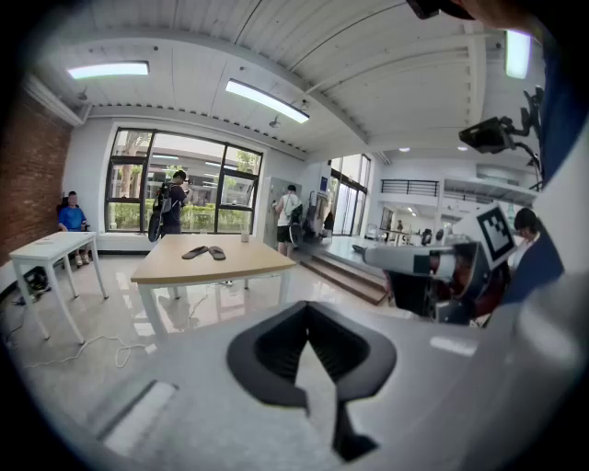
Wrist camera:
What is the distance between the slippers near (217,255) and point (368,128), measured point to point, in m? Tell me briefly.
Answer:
The actual distance between the slippers near (217,255) and point (368,128) is close to 2.898 meters.
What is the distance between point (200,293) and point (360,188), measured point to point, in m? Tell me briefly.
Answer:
The actual distance between point (200,293) and point (360,188) is close to 6.788 meters.
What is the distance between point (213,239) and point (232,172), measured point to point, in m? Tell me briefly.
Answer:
The actual distance between point (213,239) and point (232,172) is close to 2.330 meters.
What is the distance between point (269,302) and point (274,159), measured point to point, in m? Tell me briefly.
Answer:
The actual distance between point (269,302) and point (274,159) is close to 3.177 meters.
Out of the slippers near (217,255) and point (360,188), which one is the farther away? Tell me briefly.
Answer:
Of the slippers near (217,255) and point (360,188), the more distant from the viewpoint is point (360,188).
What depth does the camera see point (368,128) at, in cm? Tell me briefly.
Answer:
In this image, the depth of point (368,128) is roughly 194.2 centimeters.
